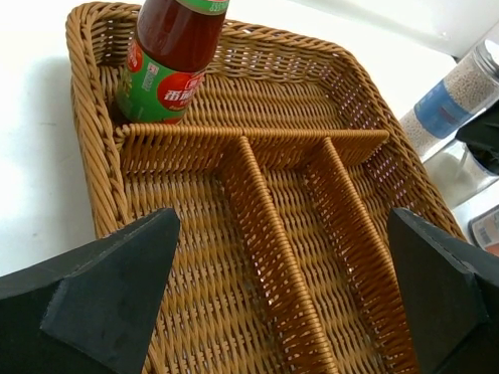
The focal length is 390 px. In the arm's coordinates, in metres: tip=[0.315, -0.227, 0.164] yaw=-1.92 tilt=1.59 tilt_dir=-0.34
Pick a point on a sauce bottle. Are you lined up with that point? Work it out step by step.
Sauce bottle: pixel (181, 16)
Where the gripper would land if lowered straight down: (173, 329)
Offset right in the image ≈ -0.058 m (as if seen from straight overhead; perspective puts the point's pixel right of the landing spot)
Offset up in the image ≈ 0.131 m
Image right, in the arm's axes = (cos(yaw), sin(yaw)) = (cos(-1.92), sin(-1.92)) = (-0.342, -0.940)
Image up, in the arm's axes = (-sin(yaw), cos(yaw)) = (0.940, -0.342)
Move = offset right * image right + offset up * image up = -0.058 * (-0.342, -0.940) + 0.131 * (0.940, -0.342) = (0.143, 0.010) m
Goal = tip + move = (0.315, -0.227) + (0.143, 0.010) = (0.458, -0.217) m
Distance to move = sqrt(0.143^2 + 0.010^2) = 0.143 m
Lined up (within 0.02 m)? 0.143 >= 0.02, so no
